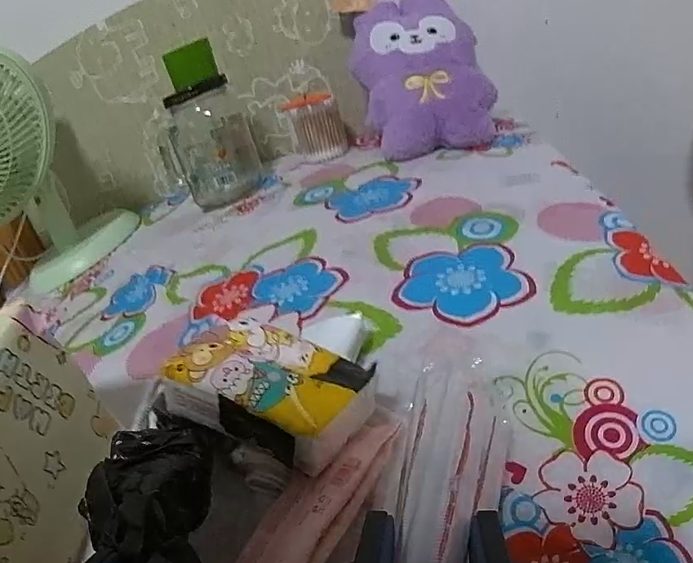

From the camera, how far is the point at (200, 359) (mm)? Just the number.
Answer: 189
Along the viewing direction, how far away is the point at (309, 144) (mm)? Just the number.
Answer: 580
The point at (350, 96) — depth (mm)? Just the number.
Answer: 619
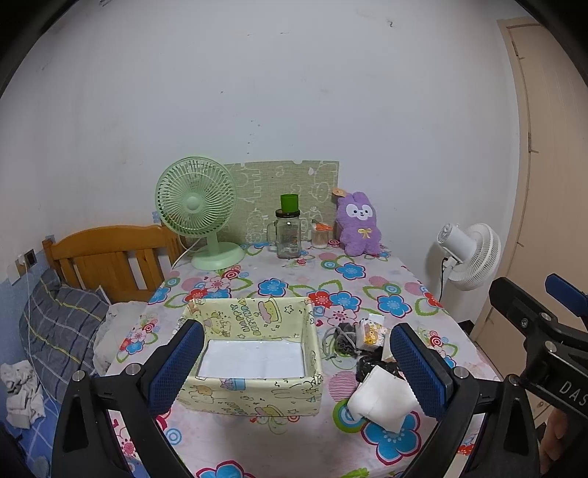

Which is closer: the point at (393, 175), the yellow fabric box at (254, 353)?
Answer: yellow fabric box at (254, 353)
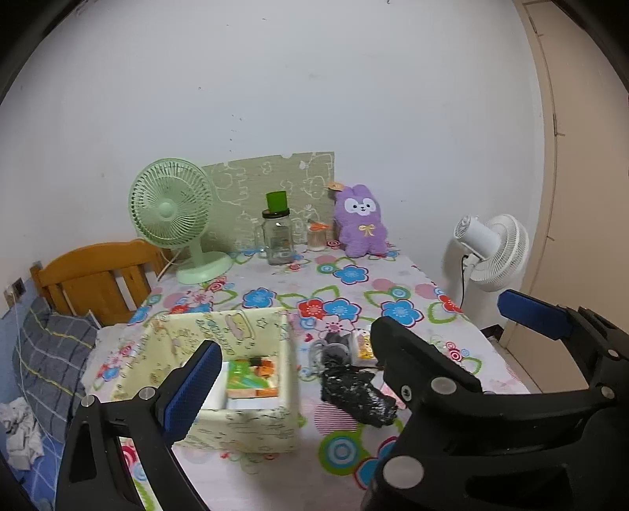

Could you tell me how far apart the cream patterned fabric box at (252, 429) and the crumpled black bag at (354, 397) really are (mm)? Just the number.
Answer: 126
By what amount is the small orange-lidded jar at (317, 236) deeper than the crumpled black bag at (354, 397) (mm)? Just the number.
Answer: 424
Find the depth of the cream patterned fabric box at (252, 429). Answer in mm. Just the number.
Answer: 174
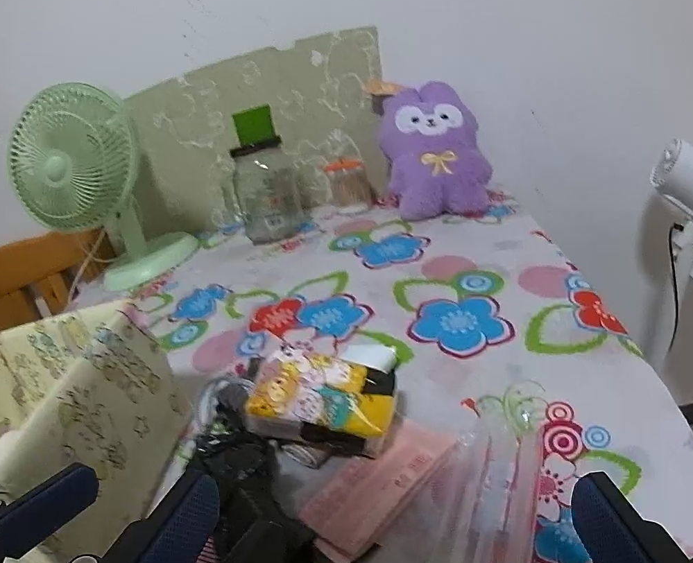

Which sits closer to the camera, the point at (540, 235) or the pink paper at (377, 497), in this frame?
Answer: pink paper at (377, 497)
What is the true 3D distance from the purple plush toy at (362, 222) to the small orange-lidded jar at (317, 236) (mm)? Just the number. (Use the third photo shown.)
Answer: 133
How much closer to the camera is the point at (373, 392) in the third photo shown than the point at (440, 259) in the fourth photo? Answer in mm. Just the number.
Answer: 177
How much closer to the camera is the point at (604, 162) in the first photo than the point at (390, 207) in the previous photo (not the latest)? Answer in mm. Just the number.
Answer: 111
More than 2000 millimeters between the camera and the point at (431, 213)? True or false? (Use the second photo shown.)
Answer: False.
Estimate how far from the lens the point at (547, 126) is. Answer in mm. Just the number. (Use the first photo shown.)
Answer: 621
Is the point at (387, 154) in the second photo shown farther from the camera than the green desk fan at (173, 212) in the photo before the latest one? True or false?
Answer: True.
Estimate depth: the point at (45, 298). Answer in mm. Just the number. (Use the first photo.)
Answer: 524
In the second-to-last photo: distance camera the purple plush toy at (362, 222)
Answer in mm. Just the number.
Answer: 631
